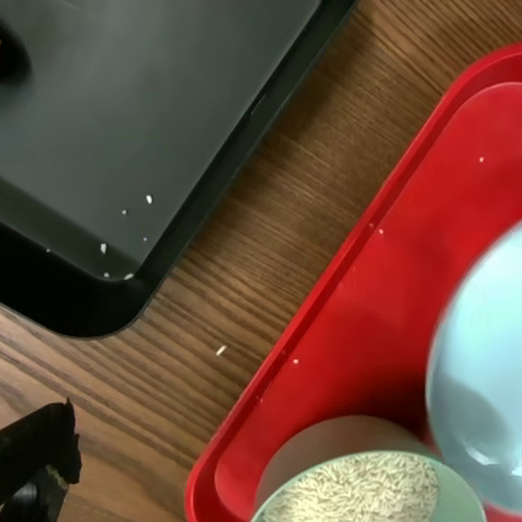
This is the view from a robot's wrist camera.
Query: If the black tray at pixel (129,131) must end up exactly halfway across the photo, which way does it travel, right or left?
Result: right
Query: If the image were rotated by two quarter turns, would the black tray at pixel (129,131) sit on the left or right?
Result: right
